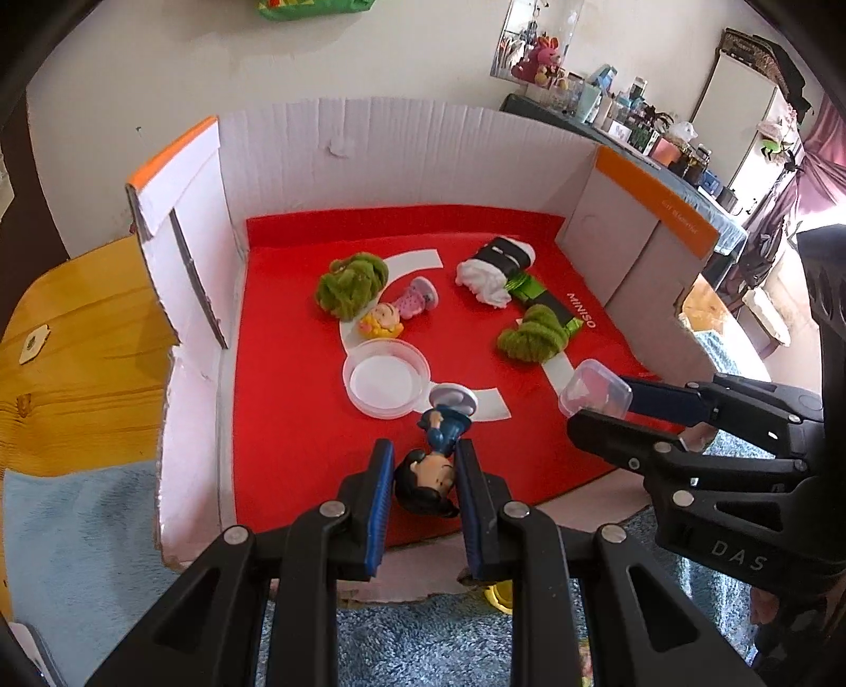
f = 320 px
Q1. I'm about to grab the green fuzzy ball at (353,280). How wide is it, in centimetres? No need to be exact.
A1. approx. 4 cm

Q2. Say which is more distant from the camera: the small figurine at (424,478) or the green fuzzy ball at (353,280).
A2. the green fuzzy ball

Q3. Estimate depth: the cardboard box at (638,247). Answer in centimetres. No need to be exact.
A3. approx. 18 cm

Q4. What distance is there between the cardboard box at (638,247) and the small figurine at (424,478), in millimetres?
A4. approx. 213 mm

